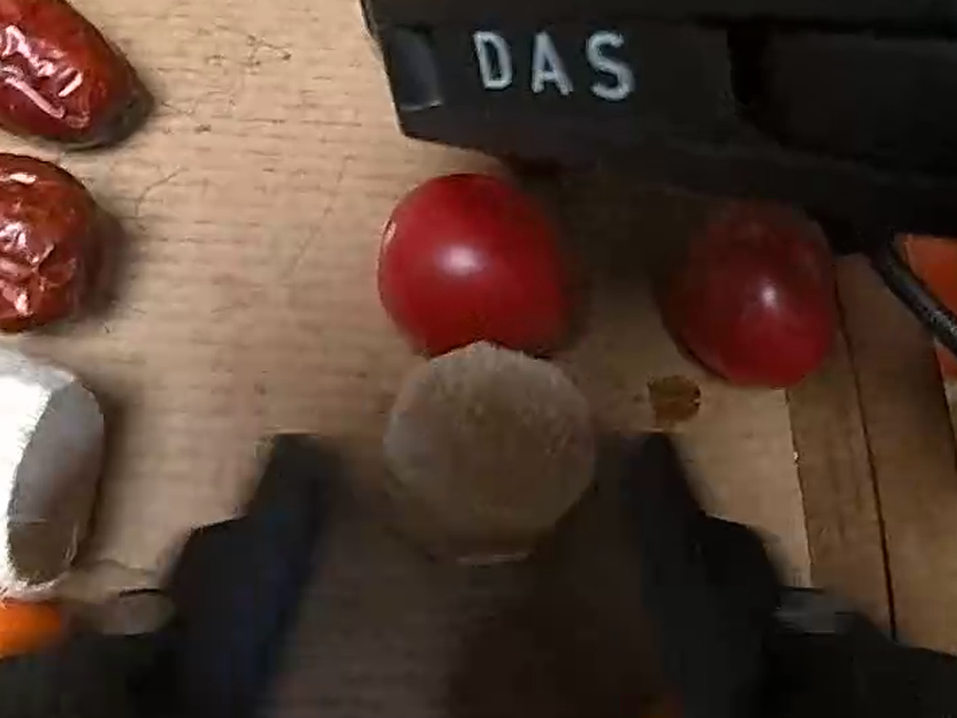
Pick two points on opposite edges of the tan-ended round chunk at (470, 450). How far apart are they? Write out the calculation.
Real size ≈ 3.0 cm
Edge pixels: (384, 423), (590, 488)
Size in the image = √((590 - 384)² + (488 - 423)²) = 216 px
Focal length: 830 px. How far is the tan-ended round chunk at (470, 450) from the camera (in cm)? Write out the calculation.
Depth = focal length · real size / size in the image = 830 · 3.0 / 216 = 11.5 cm
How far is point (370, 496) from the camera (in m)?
0.128
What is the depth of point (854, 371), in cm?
13.6
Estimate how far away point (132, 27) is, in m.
0.164
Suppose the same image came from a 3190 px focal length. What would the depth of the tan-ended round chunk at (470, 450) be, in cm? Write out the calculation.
Depth = focal length · real size / size in the image = 3190 · 3.0 / 216 = 44.3 cm
